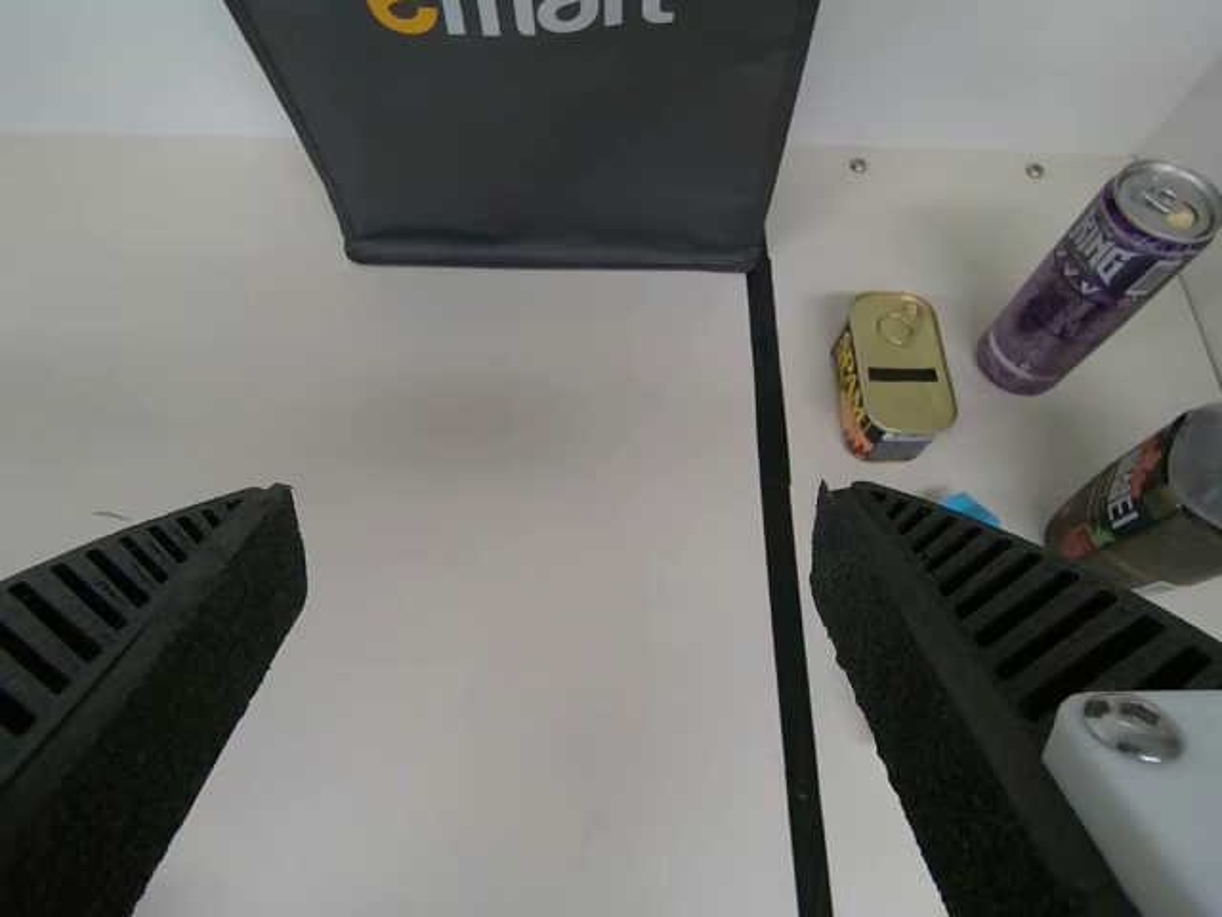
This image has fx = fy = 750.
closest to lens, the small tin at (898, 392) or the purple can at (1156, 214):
purple can
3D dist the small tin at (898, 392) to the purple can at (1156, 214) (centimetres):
15.3
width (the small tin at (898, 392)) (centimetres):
6.3
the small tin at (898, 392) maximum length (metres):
0.109
